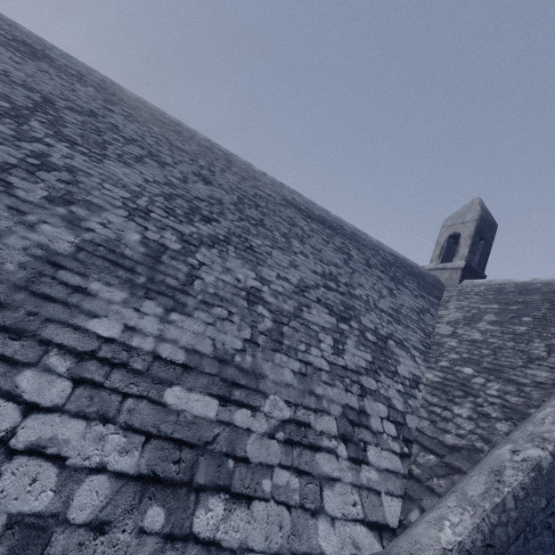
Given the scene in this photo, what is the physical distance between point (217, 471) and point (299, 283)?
11.3 ft

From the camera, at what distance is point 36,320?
2598mm

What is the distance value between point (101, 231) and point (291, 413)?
3.33 m

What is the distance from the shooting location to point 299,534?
8.17 feet

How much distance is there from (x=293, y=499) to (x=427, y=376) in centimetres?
393

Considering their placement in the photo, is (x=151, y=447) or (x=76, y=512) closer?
(x=76, y=512)

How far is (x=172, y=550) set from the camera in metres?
2.00

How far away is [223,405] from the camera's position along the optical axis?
2.95m

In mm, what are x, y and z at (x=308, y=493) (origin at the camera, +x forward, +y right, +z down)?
(2788, 307, 2115)

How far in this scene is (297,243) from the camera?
21.8 feet

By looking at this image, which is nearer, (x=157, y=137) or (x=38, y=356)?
(x=38, y=356)

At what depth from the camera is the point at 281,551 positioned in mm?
2333

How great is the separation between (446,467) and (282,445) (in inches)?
86.1

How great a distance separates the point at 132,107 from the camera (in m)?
7.64

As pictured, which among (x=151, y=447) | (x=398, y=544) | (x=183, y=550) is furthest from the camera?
(x=398, y=544)

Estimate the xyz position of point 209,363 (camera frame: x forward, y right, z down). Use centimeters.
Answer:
(322, -76, 96)

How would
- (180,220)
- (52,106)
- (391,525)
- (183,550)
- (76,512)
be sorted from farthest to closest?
(52,106), (180,220), (391,525), (183,550), (76,512)

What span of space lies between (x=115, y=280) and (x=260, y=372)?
2.03m

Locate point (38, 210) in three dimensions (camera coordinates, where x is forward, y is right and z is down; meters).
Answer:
(3.44, -2.86, -0.80)

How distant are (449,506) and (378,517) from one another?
0.72 meters

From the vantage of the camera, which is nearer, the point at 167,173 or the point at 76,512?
the point at 76,512

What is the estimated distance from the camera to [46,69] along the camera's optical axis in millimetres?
6622

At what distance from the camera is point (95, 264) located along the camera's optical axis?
132 inches
